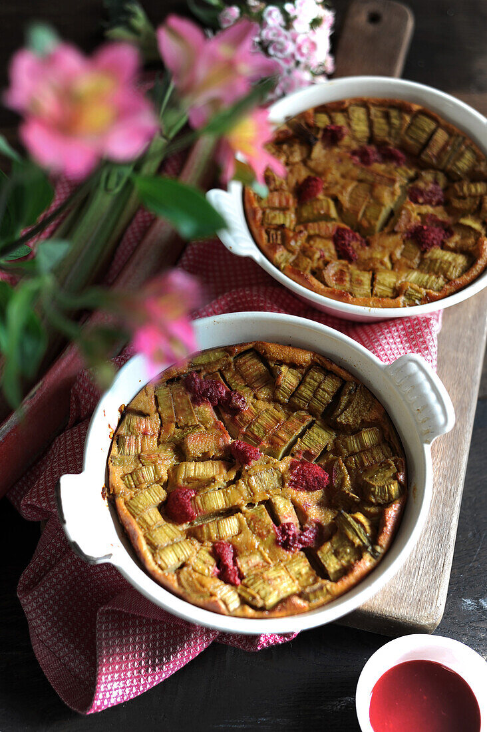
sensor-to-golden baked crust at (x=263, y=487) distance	64 centimetres.
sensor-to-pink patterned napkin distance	67 centimetres.
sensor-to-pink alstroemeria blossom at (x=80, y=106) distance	42 centimetres.
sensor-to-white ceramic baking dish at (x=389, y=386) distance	65 centimetres.
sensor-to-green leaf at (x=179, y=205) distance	46 centimetres.
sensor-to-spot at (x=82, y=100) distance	42 centimetres.
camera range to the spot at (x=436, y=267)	74 centimetres.
